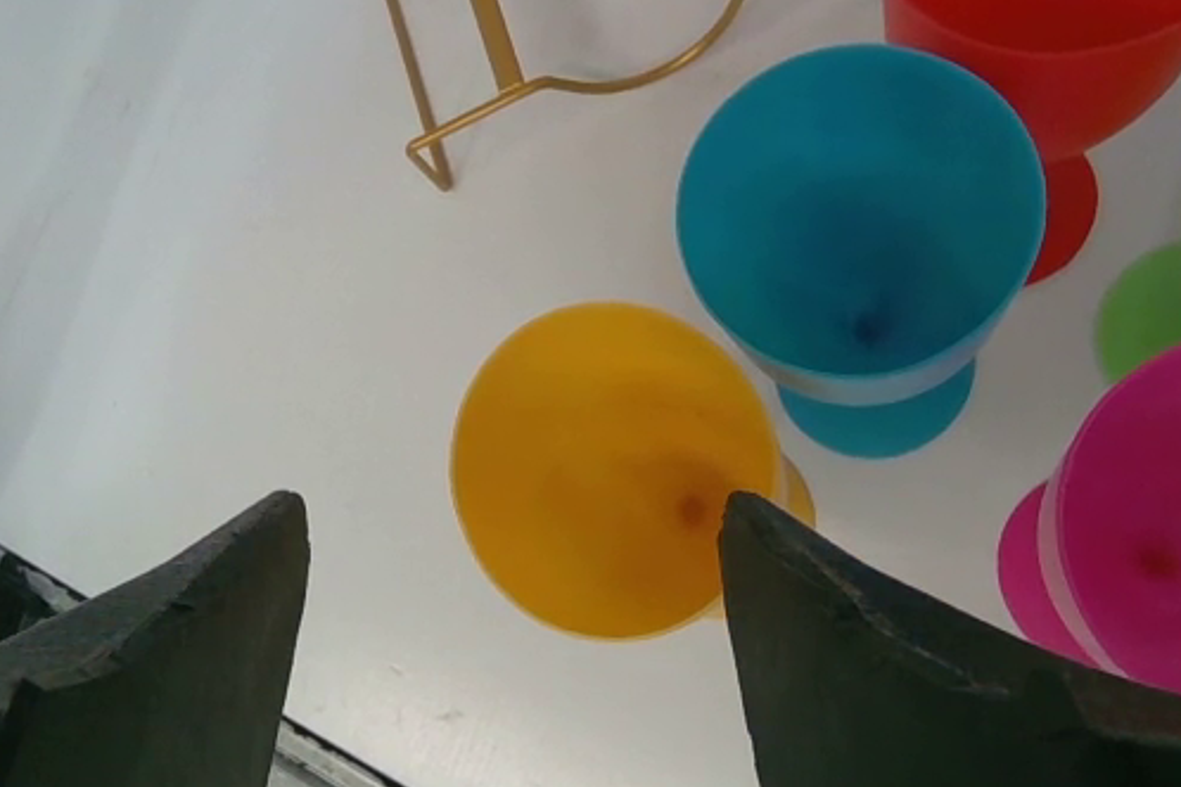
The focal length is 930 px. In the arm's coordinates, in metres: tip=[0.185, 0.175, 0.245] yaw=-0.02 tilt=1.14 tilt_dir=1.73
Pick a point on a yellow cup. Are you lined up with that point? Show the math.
Yellow cup: at (613, 427)
Spot straight below the gripper: (733, 564)
Gap right in the picture ≈ -0.019 m
Gap up in the picture ≈ 0.038 m
Picture right, in the arm's axes = (cos(yaw), sin(yaw)) = (cos(-0.02), sin(-0.02)) = (1.000, -0.020)
Picture up, in the arm's axes = (-sin(yaw), cos(yaw)) = (0.020, 1.000)
Move = gap right × picture right + gap up × picture up = -0.019 × (1.000, -0.020) + 0.038 × (0.020, 1.000) = (-0.018, 0.038) m
New position = tip + move = (0.185, 0.175) + (-0.018, 0.038) = (0.167, 0.213) m
Length of the move = √((-0.018)² + 0.038²) = 0.042 m
Lined up (within 0.02 m)? 0.042 ≥ 0.02, so no
